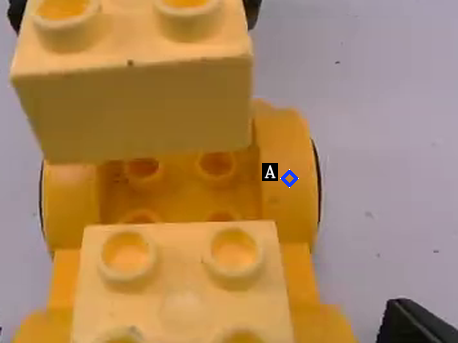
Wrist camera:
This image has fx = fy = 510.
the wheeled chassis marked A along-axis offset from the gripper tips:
0.018m
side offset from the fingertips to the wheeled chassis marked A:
0.020m right
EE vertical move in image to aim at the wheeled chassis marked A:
up
